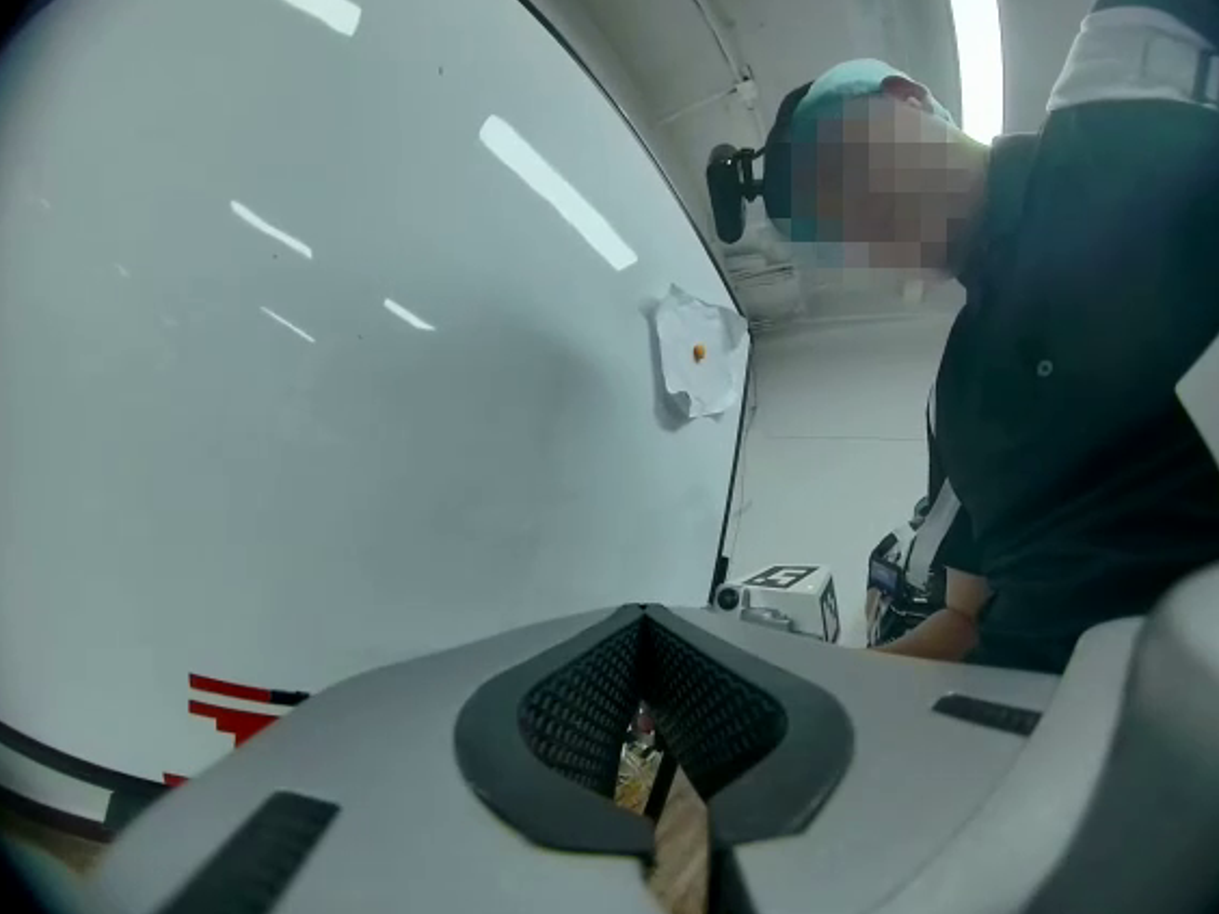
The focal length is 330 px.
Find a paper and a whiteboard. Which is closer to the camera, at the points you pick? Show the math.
Paper: at (703, 338), depth ≈ 47.2 cm
Whiteboard: at (342, 446), depth ≈ 15.4 cm
Comparison: 15.4 < 47.2
Closer to the camera: whiteboard
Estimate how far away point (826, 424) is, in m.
1.934
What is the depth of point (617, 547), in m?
0.335
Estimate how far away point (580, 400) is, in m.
0.299
